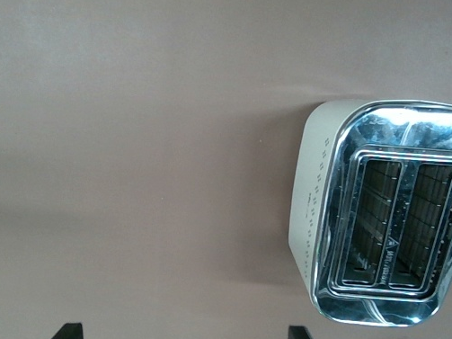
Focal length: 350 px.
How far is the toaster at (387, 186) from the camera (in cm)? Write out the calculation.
Real size ≈ 24.3 cm
Opposite edges: (367, 324), (401, 100)
Size in pixels = √((401 - 367)² + (324 - 100)²) = 227 px
Depth = focal length × real size / size in pixels = 350 × 24.3 / 227 = 37.5 cm
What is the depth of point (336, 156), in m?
0.342
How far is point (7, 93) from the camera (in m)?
0.511
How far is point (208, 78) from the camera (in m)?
0.493
